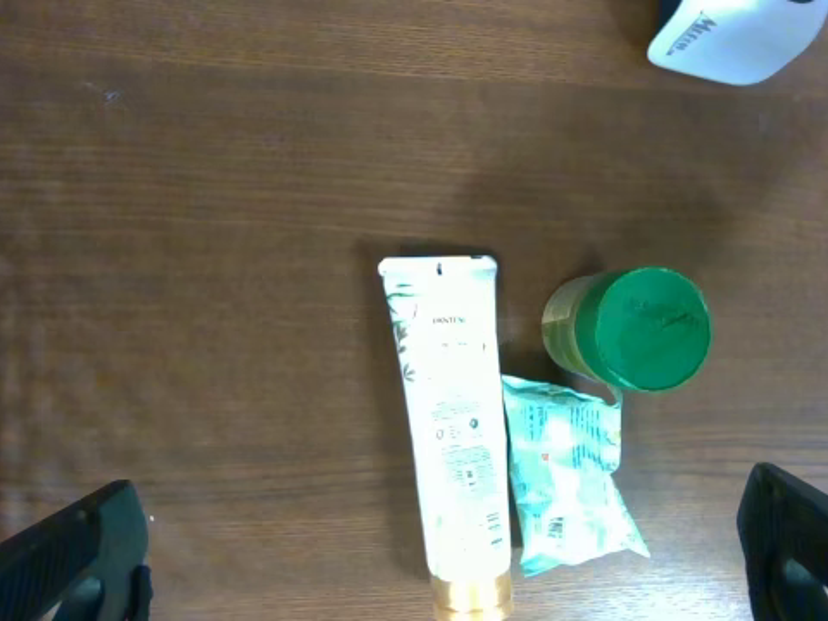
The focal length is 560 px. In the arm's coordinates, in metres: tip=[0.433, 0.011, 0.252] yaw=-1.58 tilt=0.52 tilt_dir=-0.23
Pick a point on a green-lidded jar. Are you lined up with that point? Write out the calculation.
Green-lidded jar: at (625, 318)
Going straight down, the gripper lands at: (375, 385)
Gap right in the picture: about 0.126 m
Gap up in the picture: about 0.041 m
Picture right, in the arm's axes = (cos(yaw), sin(yaw)) = (cos(-1.58), sin(-1.58)) = (-0.009, -1.000)
Picture up, in the arm's axes = (-sin(yaw), cos(yaw)) = (1.000, -0.009)
Move = gap right * picture right + gap up * picture up = 0.126 * (-0.009, -1.000) + 0.041 * (1.000, -0.009) = (0.040, -0.126) m
Goal = tip + move = (0.433, 0.011) + (0.040, -0.126) = (0.473, -0.115) m
Length of the move = sqrt(0.040^2 + (-0.126)^2) = 0.132 m
Lined up (within 0.02 m)? 0.132 >= 0.02, so no
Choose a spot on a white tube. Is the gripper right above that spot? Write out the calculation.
White tube: at (440, 287)
Going straight down, the gripper lands at: (375, 385)
Gap right in the picture: about 0.038 m
Gap up in the picture: about 0.061 m
Picture right, in the arm's axes = (cos(yaw), sin(yaw)) = (cos(-1.58), sin(-1.58)) = (-0.009, -1.000)
Picture up, in the arm's axes = (-sin(yaw), cos(yaw)) = (1.000, -0.009)
Move = gap right * picture right + gap up * picture up = 0.038 * (-0.009, -1.000) + 0.061 * (1.000, -0.009) = (0.061, -0.039) m
Goal = tip + move = (0.433, 0.011) + (0.061, -0.039) = (0.494, -0.028) m
Length of the move = sqrt(0.061^2 + (-0.039)^2) = 0.072 m
Lined up (within 0.02 m)? 0.072 >= 0.02, so no
